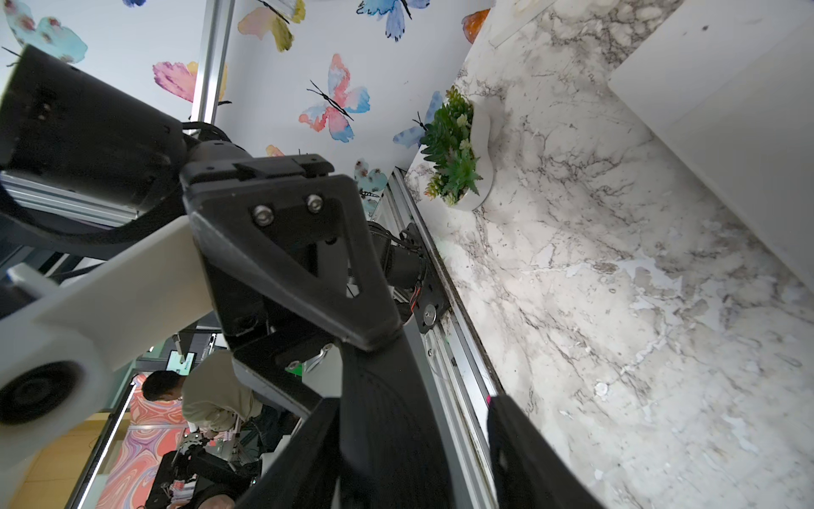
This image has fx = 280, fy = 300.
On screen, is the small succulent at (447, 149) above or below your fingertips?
above
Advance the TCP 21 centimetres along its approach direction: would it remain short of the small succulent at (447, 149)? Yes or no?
yes
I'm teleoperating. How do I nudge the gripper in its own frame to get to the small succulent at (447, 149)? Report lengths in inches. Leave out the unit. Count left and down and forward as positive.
[-1.9, -1.3, 13.4]
